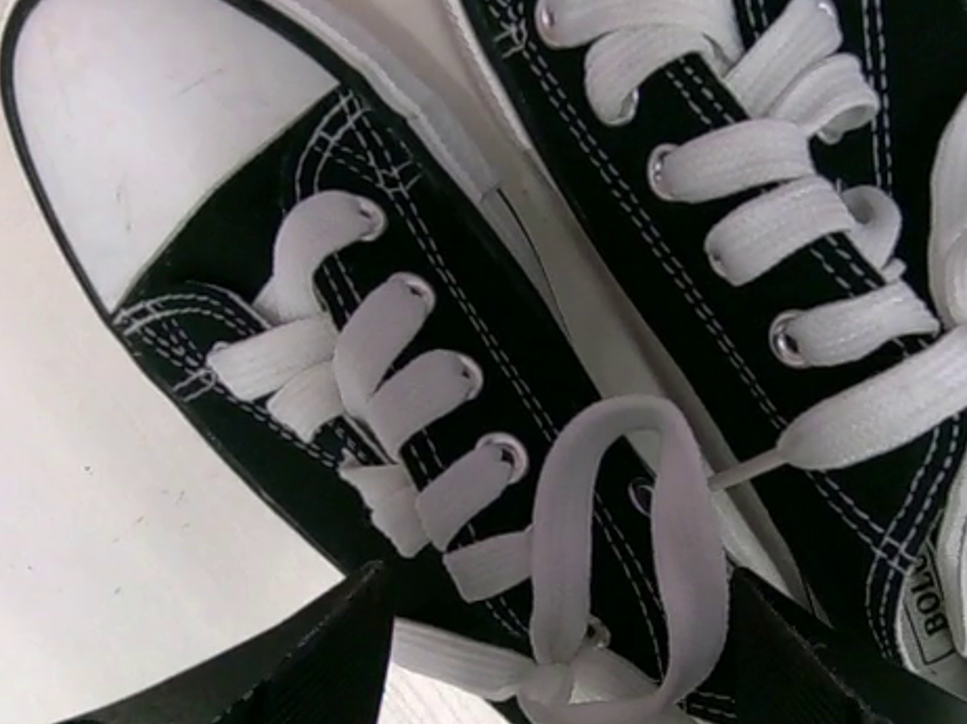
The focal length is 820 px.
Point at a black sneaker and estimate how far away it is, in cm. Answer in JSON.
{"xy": [281, 222], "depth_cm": 14.6}
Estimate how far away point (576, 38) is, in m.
0.13
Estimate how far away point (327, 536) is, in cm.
17.5
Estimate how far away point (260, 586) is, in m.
0.23
